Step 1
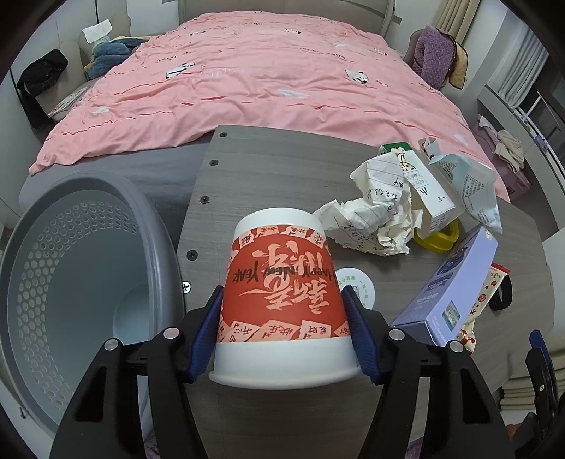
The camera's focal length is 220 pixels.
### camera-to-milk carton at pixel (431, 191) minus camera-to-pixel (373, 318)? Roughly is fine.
Approx. 7 centimeters.

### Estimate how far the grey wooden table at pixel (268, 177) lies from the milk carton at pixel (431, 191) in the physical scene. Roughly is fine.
Approx. 14 centimeters.

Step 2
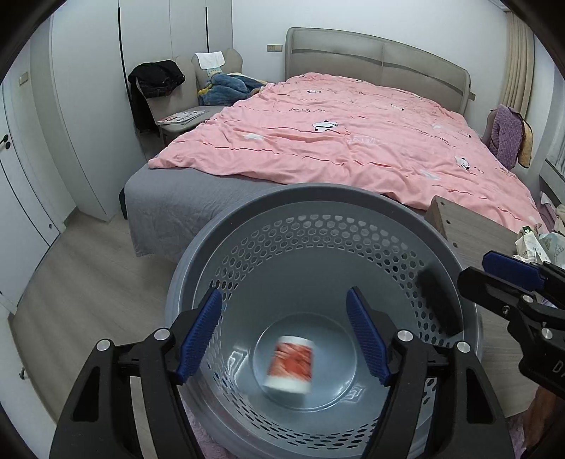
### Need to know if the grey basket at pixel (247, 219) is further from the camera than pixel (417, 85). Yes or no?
No.

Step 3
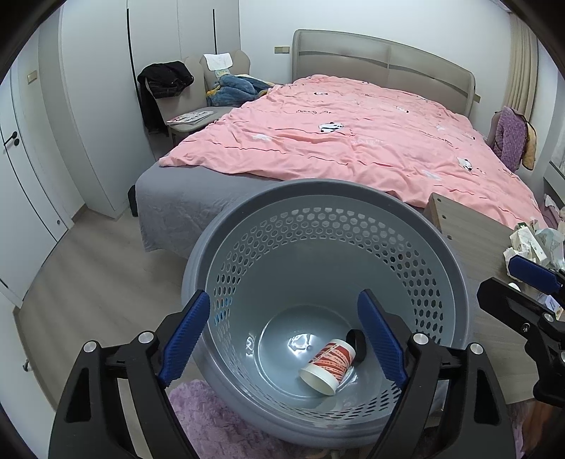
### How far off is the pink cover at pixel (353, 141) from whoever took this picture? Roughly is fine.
Approx. 62 centimeters.

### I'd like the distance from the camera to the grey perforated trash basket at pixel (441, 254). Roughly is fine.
Approx. 19 centimeters.

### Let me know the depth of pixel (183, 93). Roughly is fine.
Approx. 111 centimeters.

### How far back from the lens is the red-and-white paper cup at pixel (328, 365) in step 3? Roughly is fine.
Approx. 28 centimeters.

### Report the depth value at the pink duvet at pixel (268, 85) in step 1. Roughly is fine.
Approx. 43 centimeters.

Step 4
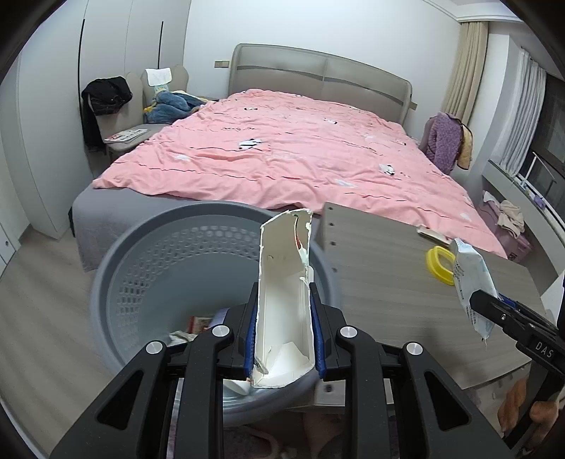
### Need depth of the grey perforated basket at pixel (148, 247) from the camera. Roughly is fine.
Approx. 25 centimeters.

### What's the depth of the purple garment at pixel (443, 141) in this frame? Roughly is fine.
Approx. 120 centimeters.

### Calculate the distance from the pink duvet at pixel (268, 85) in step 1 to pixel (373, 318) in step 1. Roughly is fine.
Approx. 54 centimeters.

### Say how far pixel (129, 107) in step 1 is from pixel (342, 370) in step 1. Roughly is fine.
Approx. 65 centimeters.

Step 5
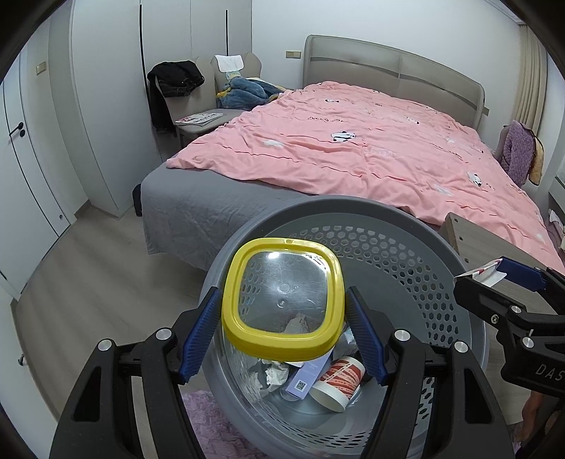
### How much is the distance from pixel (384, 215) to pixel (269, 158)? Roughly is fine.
Approx. 42 centimeters.

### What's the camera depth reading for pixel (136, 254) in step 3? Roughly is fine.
Approx. 98 centimeters.

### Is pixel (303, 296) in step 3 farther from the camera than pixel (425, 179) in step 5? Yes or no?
No.

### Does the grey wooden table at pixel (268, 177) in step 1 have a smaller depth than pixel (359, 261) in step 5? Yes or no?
Yes.

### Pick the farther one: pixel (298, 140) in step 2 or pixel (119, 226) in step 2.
Pixel (119, 226) in step 2.

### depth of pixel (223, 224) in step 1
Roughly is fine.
Approx. 16 centimeters.

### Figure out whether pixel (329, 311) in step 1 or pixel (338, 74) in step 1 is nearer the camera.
Pixel (329, 311) in step 1.

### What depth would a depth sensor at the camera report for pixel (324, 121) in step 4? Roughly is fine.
Approx. 125 centimeters.

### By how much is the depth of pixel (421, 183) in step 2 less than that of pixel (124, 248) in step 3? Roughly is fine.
56 centimeters.

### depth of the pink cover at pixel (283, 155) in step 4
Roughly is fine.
Approx. 71 centimeters.

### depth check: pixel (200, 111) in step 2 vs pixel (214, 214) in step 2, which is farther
Pixel (200, 111) in step 2.

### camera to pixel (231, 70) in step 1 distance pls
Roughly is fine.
Approx. 44 centimeters.

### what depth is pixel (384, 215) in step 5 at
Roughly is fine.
Approx. 23 centimeters.

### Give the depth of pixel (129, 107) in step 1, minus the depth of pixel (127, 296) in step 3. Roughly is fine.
-45 centimeters.

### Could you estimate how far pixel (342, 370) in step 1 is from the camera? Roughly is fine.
Approx. 7 centimeters.

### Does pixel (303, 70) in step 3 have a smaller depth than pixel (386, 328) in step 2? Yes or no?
No.

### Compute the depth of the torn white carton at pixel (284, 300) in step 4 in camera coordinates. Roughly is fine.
Approx. 10 centimeters.

